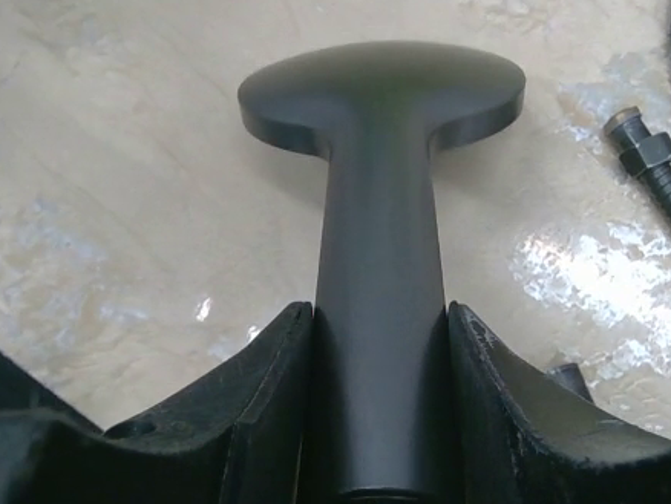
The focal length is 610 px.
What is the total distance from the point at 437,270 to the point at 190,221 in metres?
0.204

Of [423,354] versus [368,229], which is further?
[368,229]

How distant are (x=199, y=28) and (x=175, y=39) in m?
0.015

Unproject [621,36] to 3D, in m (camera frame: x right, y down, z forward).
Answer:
(0.139, -0.105, 0.280)

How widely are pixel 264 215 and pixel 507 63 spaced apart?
0.472 feet

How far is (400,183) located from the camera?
0.167 m

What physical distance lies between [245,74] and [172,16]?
0.059 metres

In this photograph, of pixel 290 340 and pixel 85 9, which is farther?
pixel 85 9

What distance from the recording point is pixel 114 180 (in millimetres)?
342

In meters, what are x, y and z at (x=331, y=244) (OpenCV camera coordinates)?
(-0.001, -0.002, 0.157)

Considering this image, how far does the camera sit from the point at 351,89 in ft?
0.675

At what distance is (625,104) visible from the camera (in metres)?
0.276

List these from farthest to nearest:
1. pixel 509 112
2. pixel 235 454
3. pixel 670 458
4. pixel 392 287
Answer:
pixel 509 112 → pixel 392 287 → pixel 235 454 → pixel 670 458

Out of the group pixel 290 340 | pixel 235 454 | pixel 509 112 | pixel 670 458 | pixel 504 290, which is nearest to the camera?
pixel 670 458

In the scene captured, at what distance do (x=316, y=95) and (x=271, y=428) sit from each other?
0.145 metres

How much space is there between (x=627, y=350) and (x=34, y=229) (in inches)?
12.57

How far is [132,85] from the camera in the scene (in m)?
0.347

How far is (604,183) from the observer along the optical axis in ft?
0.901

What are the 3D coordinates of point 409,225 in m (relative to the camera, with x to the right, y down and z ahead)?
(0.019, -0.007, 0.156)

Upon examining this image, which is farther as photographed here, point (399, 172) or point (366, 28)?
point (366, 28)

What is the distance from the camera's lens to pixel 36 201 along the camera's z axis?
1.160ft

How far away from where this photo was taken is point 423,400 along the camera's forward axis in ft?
0.403

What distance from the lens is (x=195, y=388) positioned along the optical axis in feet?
0.308
